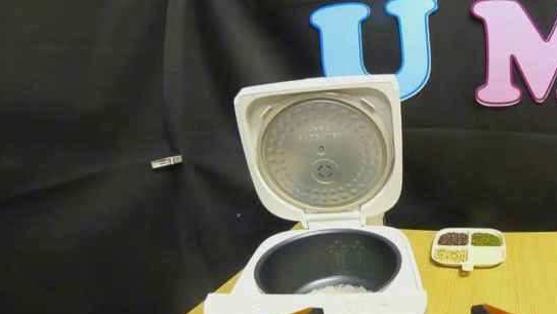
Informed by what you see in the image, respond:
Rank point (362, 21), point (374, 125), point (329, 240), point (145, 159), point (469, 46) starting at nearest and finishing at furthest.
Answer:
point (374, 125), point (329, 240), point (469, 46), point (362, 21), point (145, 159)

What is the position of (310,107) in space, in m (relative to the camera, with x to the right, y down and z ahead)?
(0.043, -0.078, 0.449)

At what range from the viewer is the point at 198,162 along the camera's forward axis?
1.045 m

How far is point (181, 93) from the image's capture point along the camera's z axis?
3.301 ft

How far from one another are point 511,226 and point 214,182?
2.898 feet

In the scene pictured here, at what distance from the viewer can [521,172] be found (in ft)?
2.021

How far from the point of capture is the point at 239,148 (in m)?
0.975

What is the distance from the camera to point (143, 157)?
38.21 inches

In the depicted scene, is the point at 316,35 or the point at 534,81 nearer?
the point at 534,81

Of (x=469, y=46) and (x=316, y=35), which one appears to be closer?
(x=469, y=46)

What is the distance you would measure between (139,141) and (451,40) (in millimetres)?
917

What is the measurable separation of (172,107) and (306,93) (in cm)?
69.5

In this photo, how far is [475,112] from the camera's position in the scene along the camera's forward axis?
2.128 feet

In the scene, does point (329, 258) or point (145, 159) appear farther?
point (145, 159)

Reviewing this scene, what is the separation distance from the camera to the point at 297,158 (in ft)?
1.633

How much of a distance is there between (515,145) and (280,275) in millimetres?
615

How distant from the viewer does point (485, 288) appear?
434 millimetres

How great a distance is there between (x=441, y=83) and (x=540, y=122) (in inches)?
10.36

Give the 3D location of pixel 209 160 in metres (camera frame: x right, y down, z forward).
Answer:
(-0.223, 0.012, 1.032)

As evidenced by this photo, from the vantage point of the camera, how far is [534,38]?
532mm

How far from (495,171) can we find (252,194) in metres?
0.691

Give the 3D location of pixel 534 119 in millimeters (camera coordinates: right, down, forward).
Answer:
(575, -106, 575)

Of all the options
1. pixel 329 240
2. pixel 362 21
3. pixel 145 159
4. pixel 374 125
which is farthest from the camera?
pixel 145 159
